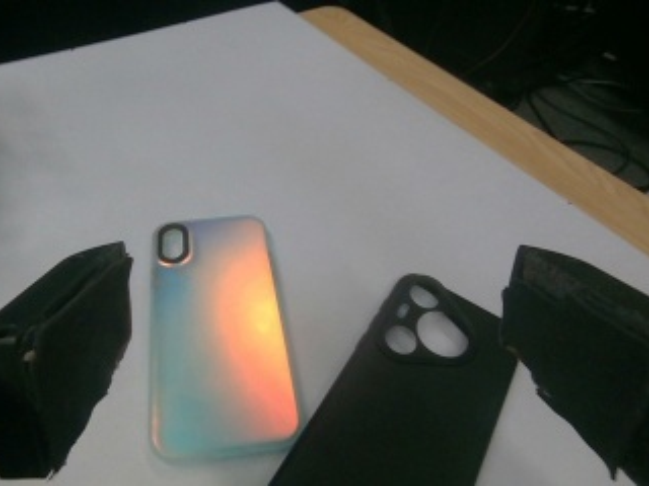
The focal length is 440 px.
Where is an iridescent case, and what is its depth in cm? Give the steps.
Pixel: (222, 335)
Edge pixels: (151, 338), (284, 338)
Span in the image = 284 - 151 = 133 px
Physical span ≈ 7.5 cm
Depth = focal length × physical span / span in the image = 440 × 7.5 / 133 = 24.8 cm
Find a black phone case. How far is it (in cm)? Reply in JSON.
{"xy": [404, 403], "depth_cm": 22.0}
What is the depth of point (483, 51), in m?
1.404
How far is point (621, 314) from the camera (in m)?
0.065
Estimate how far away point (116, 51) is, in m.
0.440
